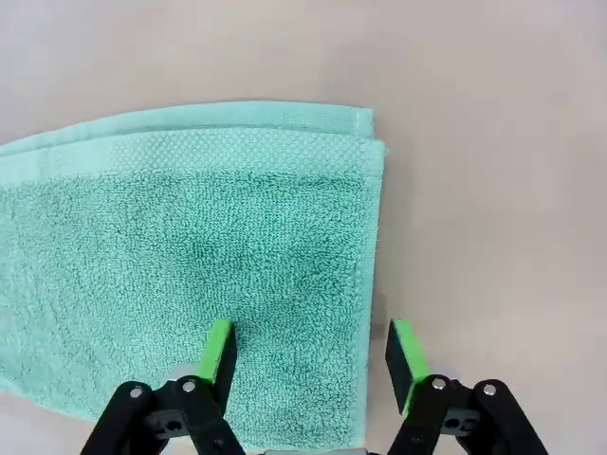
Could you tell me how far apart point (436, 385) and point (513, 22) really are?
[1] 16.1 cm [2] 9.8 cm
[1]
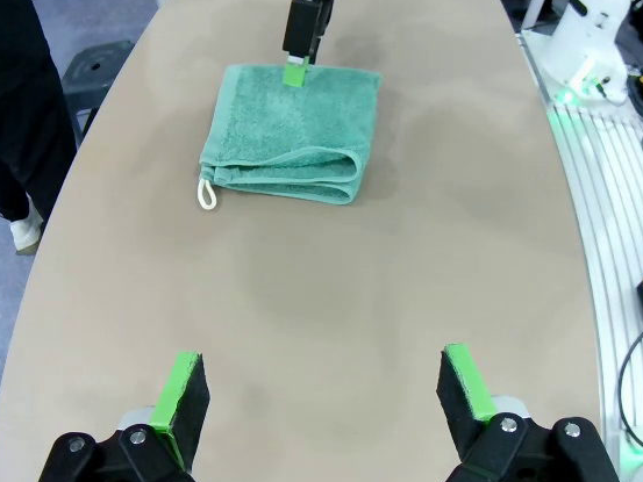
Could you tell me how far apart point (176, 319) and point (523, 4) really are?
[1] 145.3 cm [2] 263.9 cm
[2]
